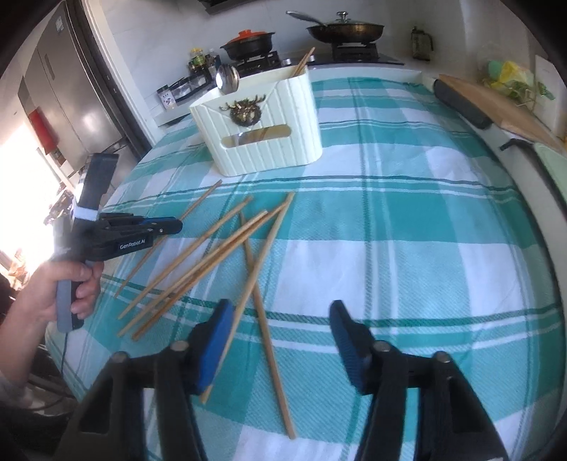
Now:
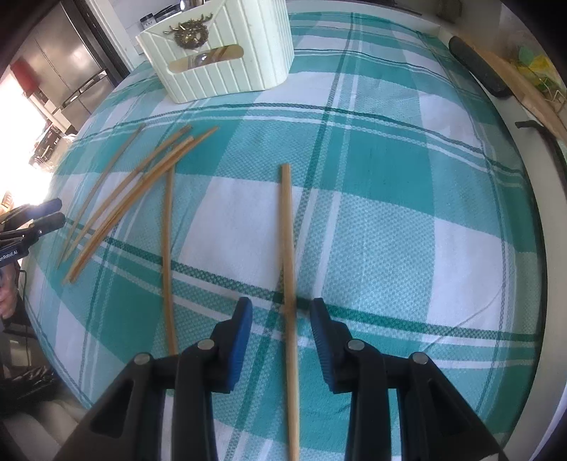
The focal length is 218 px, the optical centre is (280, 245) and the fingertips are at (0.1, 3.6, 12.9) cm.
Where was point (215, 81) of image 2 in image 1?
[265, 156]
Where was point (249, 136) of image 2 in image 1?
[309, 205]
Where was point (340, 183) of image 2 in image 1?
[390, 233]
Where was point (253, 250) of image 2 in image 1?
[340, 292]
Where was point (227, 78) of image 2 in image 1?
[276, 154]
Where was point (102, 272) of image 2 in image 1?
[178, 328]
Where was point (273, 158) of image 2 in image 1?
[335, 221]
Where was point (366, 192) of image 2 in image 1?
[409, 236]
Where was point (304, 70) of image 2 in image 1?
[334, 143]
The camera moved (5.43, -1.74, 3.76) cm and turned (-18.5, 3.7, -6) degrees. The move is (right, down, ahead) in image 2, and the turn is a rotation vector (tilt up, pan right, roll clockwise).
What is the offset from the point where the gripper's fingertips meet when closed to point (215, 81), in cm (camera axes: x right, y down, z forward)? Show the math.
Same point in image 1: (265, 156)
Lens distortion: too large to triangulate
Depth by eye ~ 18.8 cm
Right of the camera ~ -7.4 cm
Down from the camera ~ -18.7 cm
From the fingertips = (right, down, depth) - fingertips = (-7.4, -18.7, 18.8) - (0.1, 3.6, 12.9) = (-7.5, -22.3, 5.9) cm
If I closed now, would that point be between the fingertips? no
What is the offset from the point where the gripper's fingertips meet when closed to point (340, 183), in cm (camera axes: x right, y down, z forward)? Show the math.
Same point in image 1: (390, 233)
Lens distortion: too large to triangulate
Depth by eye ~ 14.8 cm
Right of the camera ~ 4.4 cm
Down from the camera ~ -4.5 cm
From the fingertips = (right, down, depth) - fingertips = (4.4, -4.5, 14.8) - (0.1, 3.6, 12.9) = (4.3, -8.1, 1.9) cm
If I closed now, would that point be between the fingertips? no
